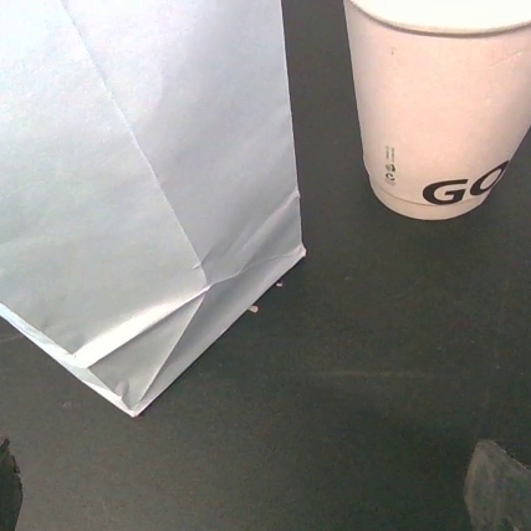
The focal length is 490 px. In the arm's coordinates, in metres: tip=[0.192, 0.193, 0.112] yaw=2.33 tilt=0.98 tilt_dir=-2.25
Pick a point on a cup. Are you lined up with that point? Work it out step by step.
Cup: at (455, 75)
Going straight down, the gripper lands at: (295, 520)
Offset right in the picture ≈ 0.068 m
Offset up in the picture ≈ 0.122 m
Picture right, in the arm's axes = (cos(yaw), sin(yaw)) = (cos(2.33), sin(2.33)) = (-0.688, 0.725)
Picture up, in the arm's axes = (-sin(yaw), cos(yaw)) = (-0.725, -0.688)
Move = offset right × picture right + offset up × picture up = 0.068 × (-0.688, 0.725) + 0.122 × (-0.725, -0.688) = (-0.135, -0.035) m
New position = tip + move = (0.192, 0.193) + (-0.135, -0.035) = (0.057, 0.158) m
Length of the move = √((-0.135)² + (-0.035)²) = 0.139 m
Lined up (within 0.02 m)? 0.139 ≥ 0.02, so no
